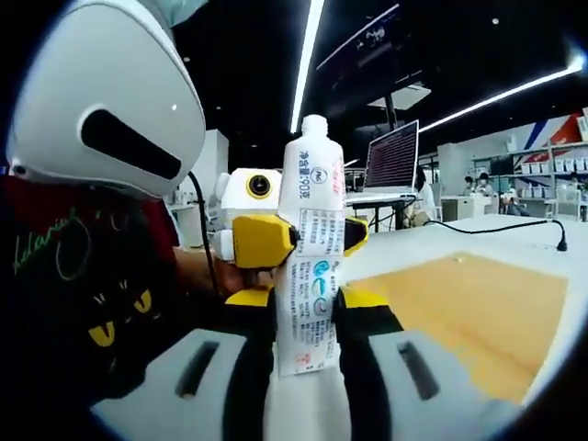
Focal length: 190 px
Question: From the camera, how far is the point at [236, 341] in centimeters? Tell me briefly.
Answer: 5.7 centimeters or so.

Question: From the camera, how far is the point at [352, 58] in centimeters? Tell me briefly.
Answer: 66.2 centimeters or so.

Question: From the camera, how far is the point at [197, 211] in centimeters? Tell me briefly.
Answer: 316.9 centimeters or so.

